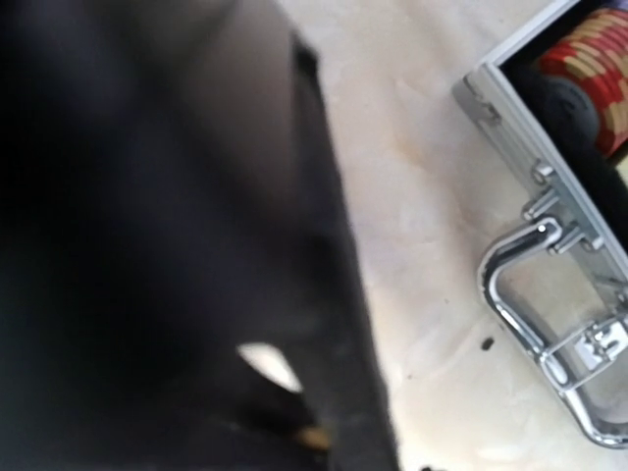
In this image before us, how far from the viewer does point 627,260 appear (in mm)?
146

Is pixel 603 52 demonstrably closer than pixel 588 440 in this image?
Yes

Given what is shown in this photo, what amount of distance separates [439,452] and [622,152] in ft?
0.422

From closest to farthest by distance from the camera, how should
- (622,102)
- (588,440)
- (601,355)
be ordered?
(622,102), (601,355), (588,440)

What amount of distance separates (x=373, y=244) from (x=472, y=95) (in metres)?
0.062

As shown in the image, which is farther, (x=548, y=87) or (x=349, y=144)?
(x=349, y=144)

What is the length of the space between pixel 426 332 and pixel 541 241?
2.08 inches

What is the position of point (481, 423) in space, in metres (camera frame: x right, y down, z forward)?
(0.066, 0.072, 0.181)

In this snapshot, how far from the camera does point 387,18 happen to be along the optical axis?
0.570ft

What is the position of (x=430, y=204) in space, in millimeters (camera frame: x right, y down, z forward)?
(43, -11, 177)

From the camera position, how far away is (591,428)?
6.75 inches

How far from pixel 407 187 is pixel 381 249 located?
0.024 meters

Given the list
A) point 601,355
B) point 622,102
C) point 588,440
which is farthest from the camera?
point 588,440

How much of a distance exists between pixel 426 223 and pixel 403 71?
5.6 cm

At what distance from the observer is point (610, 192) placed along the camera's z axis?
0.482ft

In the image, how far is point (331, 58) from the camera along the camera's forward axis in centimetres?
17.3

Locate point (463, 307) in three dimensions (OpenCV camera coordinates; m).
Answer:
(0.057, 0.026, 0.179)

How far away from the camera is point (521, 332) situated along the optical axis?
0.557ft

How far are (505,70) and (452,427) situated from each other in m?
0.129

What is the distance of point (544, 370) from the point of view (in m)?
0.169

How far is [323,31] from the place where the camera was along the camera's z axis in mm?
173

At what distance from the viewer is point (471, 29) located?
6.89 inches

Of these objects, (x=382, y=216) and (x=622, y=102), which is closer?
(x=622, y=102)
